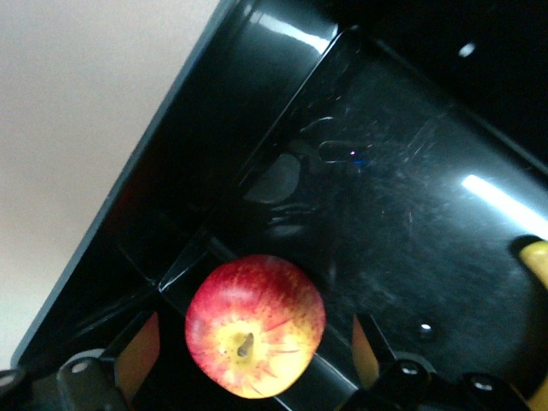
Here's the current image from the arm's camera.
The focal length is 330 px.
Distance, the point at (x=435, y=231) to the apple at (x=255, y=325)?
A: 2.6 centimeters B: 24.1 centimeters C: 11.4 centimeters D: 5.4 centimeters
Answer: C: 11.4 centimeters
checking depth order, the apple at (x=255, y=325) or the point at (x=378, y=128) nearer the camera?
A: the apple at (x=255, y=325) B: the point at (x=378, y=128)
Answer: A: the apple at (x=255, y=325)
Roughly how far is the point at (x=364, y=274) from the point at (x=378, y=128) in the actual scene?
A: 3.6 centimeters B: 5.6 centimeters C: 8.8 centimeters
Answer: C: 8.8 centimeters
